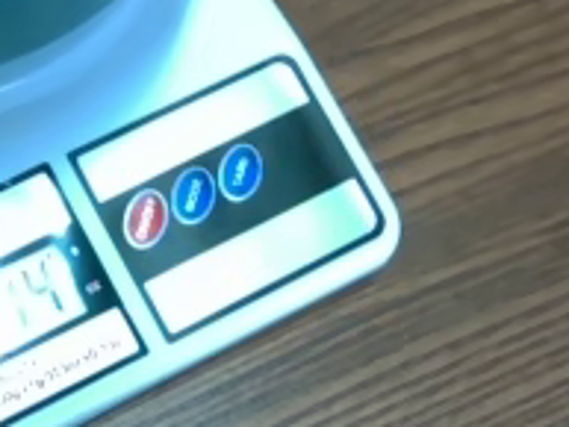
What's the camera's distance to the spot at column 98, row 242? -> 24.2 centimeters
Say whether the spot at column 467, row 86 sits closer to the lens than the spot at column 284, row 128 does. (yes/no) -> No
Check whether the distance from the camera to the spot at column 260, row 89 exceeds 19 centimeters. (yes/no) -> Yes
